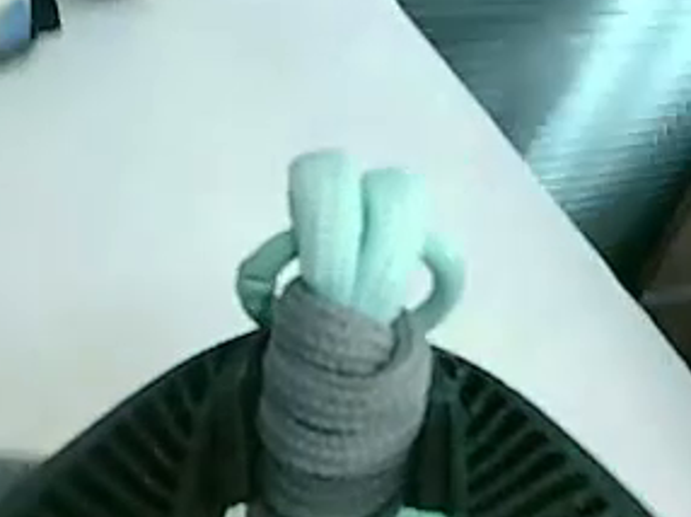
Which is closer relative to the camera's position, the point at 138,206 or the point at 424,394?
the point at 424,394

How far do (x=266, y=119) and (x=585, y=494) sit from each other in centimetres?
49.7

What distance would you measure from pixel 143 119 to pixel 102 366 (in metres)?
0.152

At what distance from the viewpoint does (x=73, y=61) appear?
56.7cm

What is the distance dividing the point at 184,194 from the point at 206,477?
43.2 centimetres

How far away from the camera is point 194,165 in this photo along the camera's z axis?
55.1cm

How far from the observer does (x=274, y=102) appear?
60.1 centimetres

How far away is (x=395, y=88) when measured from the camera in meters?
0.644

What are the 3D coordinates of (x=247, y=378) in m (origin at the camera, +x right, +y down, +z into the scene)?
(-0.011, 0.013, 0.124)

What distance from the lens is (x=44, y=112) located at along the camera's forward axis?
1.765ft

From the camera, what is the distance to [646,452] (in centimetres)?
52.4

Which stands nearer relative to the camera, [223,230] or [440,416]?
[440,416]

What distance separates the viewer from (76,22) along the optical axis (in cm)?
58.5

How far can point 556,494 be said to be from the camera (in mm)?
107

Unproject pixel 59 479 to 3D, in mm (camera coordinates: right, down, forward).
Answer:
(-27, 21, 106)

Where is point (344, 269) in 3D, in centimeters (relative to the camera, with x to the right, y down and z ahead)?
(0.0, 0.1, 11.5)

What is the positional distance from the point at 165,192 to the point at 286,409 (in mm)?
424

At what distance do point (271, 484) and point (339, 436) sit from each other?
1.1cm

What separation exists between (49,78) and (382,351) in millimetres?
473

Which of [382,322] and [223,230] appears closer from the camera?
[382,322]

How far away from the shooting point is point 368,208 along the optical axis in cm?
12.0
